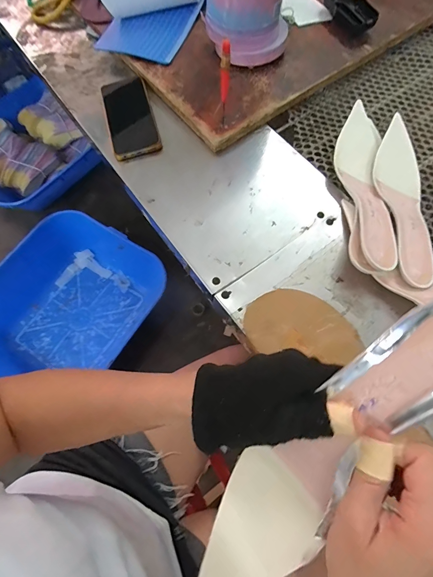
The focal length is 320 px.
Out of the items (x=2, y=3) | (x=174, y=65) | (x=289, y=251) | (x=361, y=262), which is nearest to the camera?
(x=361, y=262)

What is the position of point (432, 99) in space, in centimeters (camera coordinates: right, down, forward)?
(36.4, -31.9, 54.2)

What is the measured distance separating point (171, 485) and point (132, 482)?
5.5 cm

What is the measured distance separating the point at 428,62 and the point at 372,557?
0.738m

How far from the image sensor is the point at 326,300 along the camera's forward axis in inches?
15.50

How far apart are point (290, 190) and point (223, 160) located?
110 millimetres

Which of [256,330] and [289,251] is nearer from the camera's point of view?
[256,330]

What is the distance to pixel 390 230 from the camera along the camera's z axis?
0.395 metres

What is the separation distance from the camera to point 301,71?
0.519 meters

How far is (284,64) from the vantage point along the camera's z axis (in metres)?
0.526

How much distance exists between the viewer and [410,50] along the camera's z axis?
584 mm

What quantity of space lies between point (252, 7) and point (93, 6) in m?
0.332

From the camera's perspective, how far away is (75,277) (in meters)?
1.209

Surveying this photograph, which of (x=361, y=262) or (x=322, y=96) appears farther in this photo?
(x=322, y=96)

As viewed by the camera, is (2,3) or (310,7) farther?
(2,3)

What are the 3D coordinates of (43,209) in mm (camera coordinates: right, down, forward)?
(-712, -326, 1315)

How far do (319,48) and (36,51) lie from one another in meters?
0.517

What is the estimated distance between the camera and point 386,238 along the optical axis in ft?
1.255

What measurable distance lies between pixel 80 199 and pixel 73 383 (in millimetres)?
1235

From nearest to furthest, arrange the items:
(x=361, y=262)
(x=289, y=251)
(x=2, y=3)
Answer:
(x=361, y=262) < (x=289, y=251) < (x=2, y=3)

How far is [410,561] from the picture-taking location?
0.173m

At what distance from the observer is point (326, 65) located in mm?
519

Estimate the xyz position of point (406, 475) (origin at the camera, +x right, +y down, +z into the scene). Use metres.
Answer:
(0.113, 0.111, 0.190)
